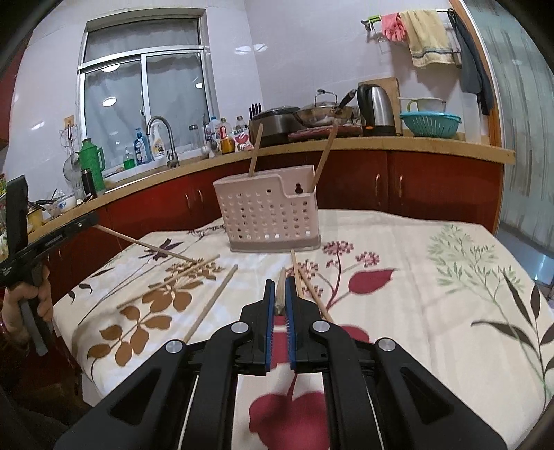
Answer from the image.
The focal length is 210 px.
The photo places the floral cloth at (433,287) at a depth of 23.0 centimetres.
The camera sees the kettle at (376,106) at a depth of 64.4 centimetres.
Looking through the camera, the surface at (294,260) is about 36.2 centimetres away.
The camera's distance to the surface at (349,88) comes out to 103.5 centimetres.
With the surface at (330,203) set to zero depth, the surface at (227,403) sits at -77.8 centimetres.
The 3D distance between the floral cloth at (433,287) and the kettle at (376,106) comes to 71.6 centimetres.
